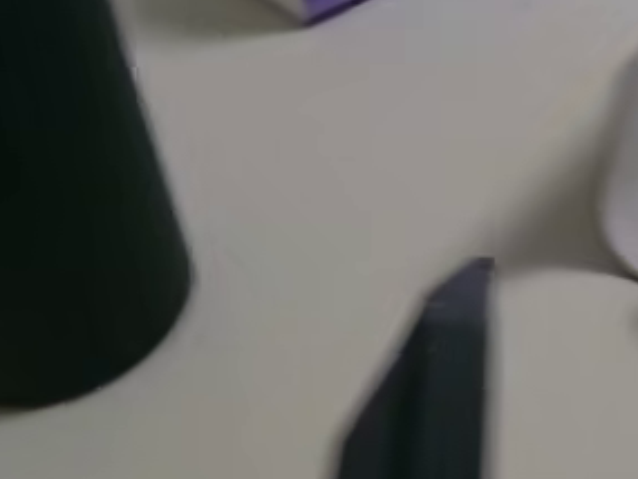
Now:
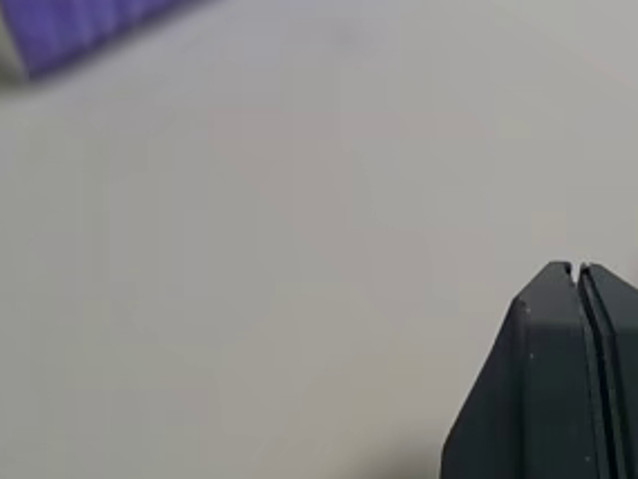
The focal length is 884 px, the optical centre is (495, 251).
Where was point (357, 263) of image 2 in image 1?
[538, 150]
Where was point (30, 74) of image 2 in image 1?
[309, 20]
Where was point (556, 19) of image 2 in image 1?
out of view
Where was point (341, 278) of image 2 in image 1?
[527, 159]
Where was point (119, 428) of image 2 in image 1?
[383, 234]
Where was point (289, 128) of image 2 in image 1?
[490, 65]
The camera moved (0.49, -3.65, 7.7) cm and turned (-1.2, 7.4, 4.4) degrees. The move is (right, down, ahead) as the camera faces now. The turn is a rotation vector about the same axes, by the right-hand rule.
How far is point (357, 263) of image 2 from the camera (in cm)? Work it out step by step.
Match in image 1: (538, 150)
Lens distortion: small
Without the rotation = (538, 150) rotated by (1.2, -7.4, -4.4) degrees = (415, 132)
Parallax in y = 132 − 263 = -131 px
Pixels from centre = 132 − 251 = -119 px
Depth = (focal length × move down − pixels from centre × move ahead) / parallax = (884 × (-3.65) − (-119) × 7.7) / (-131) = (-3226.6 − (-916.3)) / (-131) = -2310.3 / (-131) = 17.6 cm
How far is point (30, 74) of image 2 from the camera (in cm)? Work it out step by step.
Match in image 1: (309, 20)
Lens distortion: small
Without the rotation = (309, 20) rotated by (1.2, -7.4, -4.4) degrees = (165, 11)
Parallax in x = 165 − 30 = 135 px
Pixels from centre = 165 − 495 = -330 px
Depth = (focal length × move right − pixels from centre × move ahead) / parallax = (884 × 0.49 − (-330) × 7.7) / 135 = (433.16 − (-2541)) / 135 = 2974.16 / 135 = 22.0 cm
